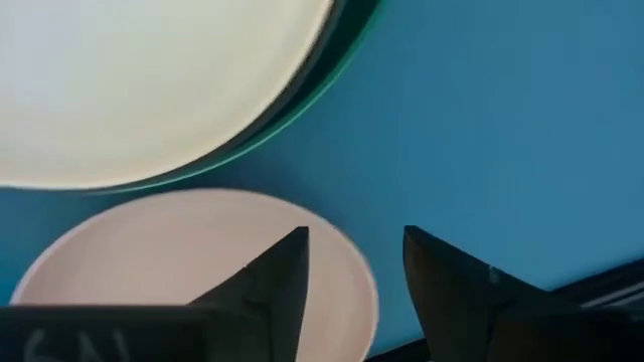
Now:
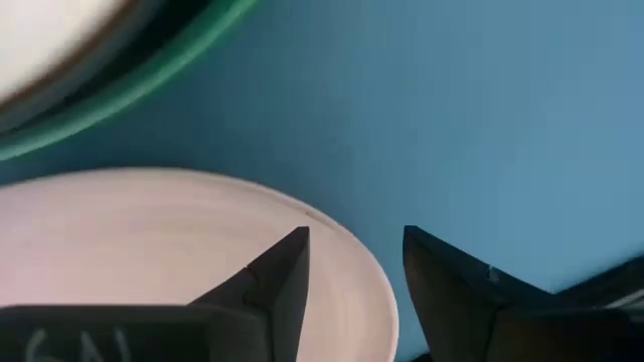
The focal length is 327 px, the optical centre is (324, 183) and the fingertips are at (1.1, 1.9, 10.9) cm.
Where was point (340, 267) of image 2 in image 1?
[334, 268]
